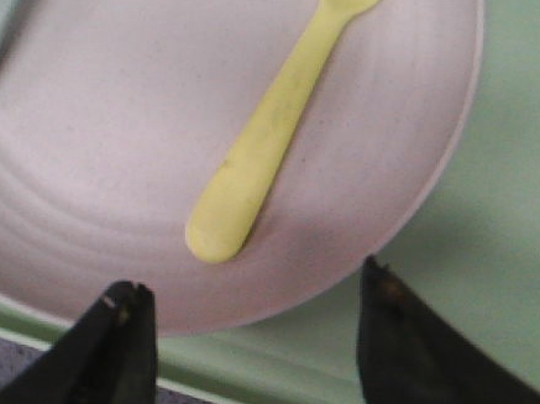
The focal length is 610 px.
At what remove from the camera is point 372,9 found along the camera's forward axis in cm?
24.3

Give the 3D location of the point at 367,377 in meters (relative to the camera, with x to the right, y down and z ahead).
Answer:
(0.013, 0.024, 0.087)

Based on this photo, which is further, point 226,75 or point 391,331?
point 226,75

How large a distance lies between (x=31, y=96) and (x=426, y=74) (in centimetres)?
14.9

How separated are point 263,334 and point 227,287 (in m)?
0.031

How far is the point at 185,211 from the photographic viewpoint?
231mm

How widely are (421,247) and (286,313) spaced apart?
6.0 cm

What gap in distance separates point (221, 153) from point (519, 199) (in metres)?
0.122

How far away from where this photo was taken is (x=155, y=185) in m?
0.229

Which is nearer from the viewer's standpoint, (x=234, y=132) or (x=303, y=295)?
(x=303, y=295)

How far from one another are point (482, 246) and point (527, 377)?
0.054m

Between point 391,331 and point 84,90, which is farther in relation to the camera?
point 84,90

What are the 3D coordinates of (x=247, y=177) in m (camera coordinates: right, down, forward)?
(-0.008, -0.009, 0.228)

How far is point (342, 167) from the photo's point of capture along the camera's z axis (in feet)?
0.780

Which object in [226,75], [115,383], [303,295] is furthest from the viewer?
[226,75]

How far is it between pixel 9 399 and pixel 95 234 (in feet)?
0.508

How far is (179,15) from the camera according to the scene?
23.1cm

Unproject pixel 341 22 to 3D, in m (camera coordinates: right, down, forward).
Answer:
(0.028, -0.070, 0.236)

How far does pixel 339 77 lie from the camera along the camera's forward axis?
0.789ft

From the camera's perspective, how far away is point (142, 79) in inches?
8.99

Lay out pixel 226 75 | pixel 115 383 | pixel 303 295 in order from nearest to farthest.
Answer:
pixel 115 383 < pixel 303 295 < pixel 226 75

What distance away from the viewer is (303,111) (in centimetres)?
23.8

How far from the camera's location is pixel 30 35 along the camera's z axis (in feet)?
0.723
